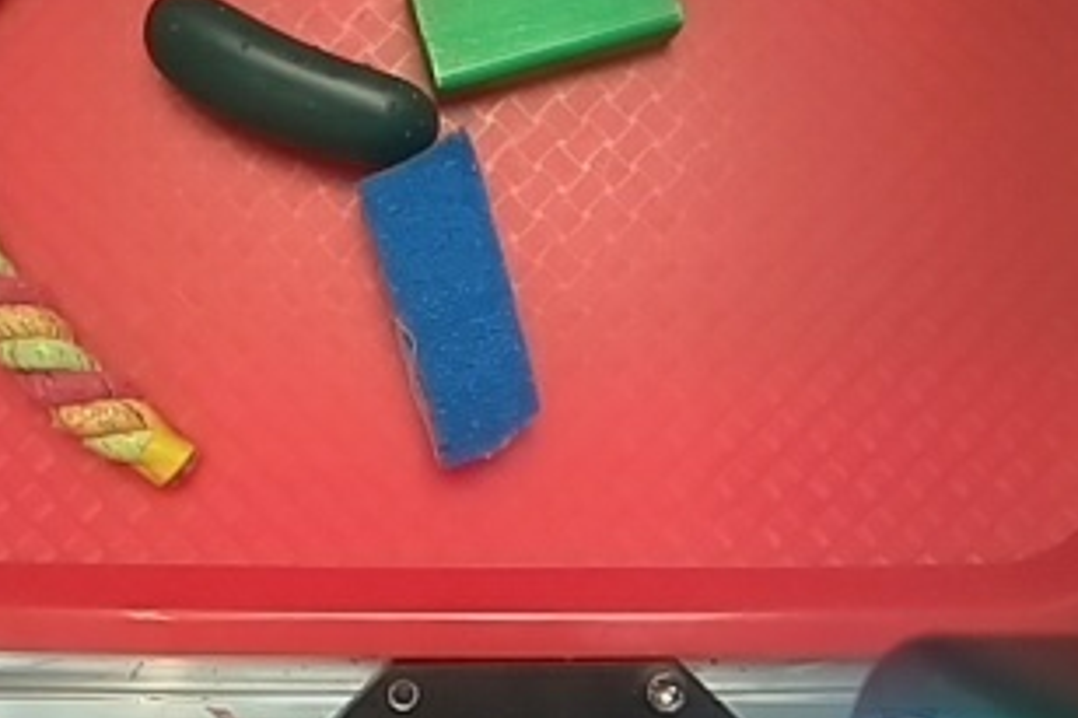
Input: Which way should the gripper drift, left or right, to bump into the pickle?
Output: left
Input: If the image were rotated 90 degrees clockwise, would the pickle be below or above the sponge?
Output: above
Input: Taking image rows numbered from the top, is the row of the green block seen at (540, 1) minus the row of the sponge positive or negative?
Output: negative
